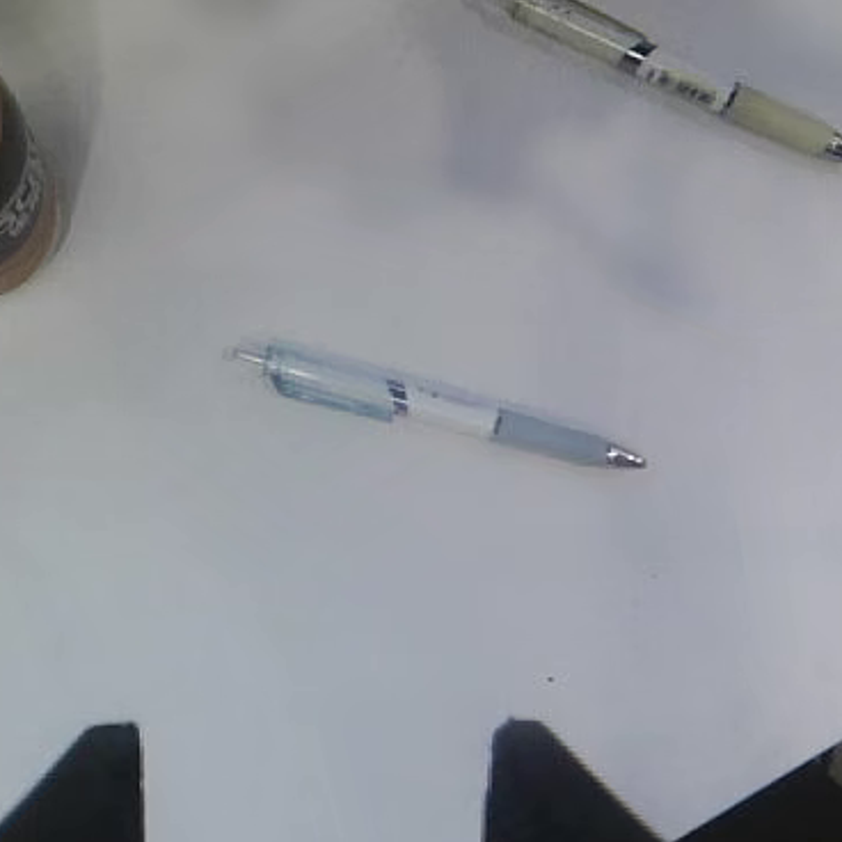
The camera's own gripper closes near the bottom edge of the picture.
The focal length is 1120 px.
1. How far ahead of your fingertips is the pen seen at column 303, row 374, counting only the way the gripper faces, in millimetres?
282 millimetres.
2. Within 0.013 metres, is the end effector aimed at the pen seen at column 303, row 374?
No.
